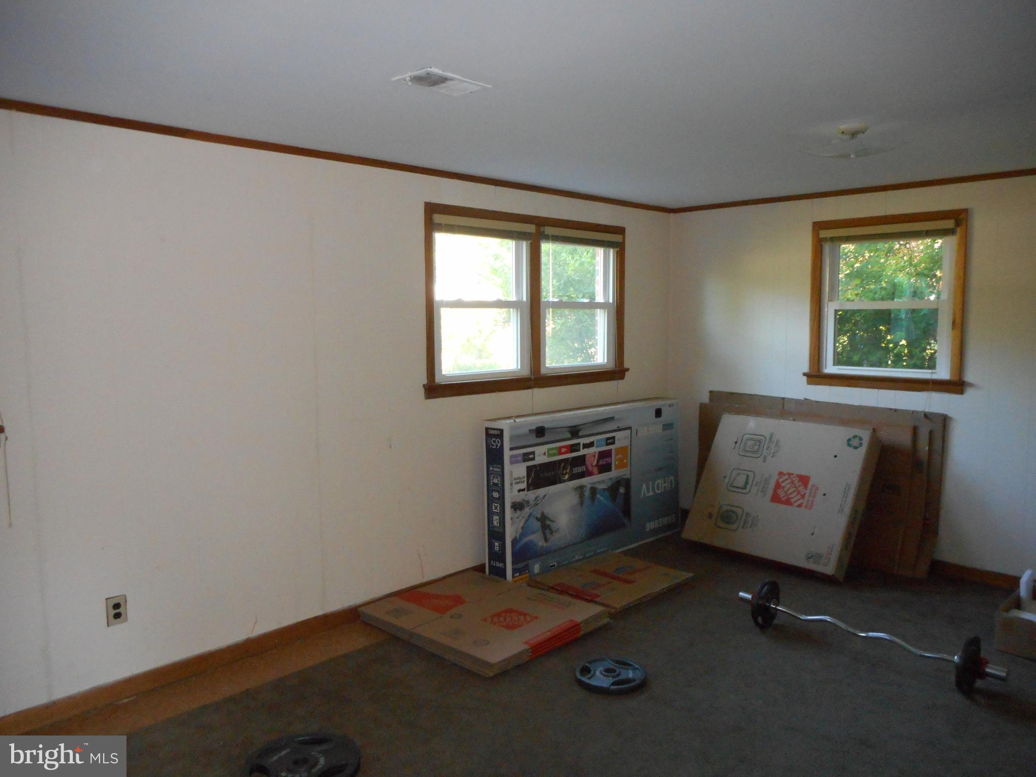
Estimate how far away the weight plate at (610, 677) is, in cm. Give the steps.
Edges: (575, 671), (645, 680)
True size ~ 29.9 cm
Size in the image = sqrt((645 - 575)**2 + (680 - 671)**2) = 71 px
Focal length ~ 750 px
Depth = focal length * true size / size in the image = 750 * 29.9 / 71 = 315.8 cm
